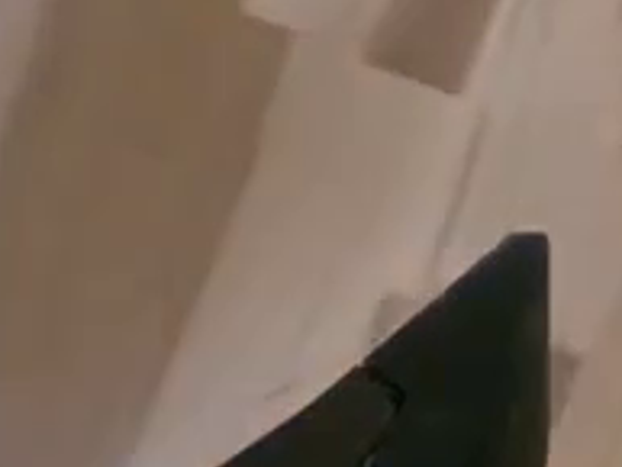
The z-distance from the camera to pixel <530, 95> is 20.2 cm.
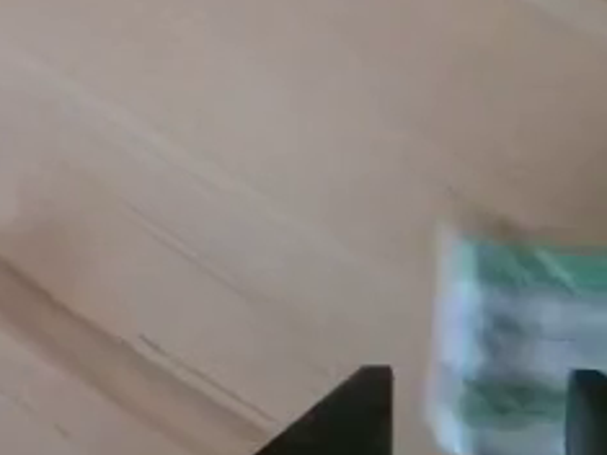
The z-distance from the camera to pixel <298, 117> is 13.2 cm.
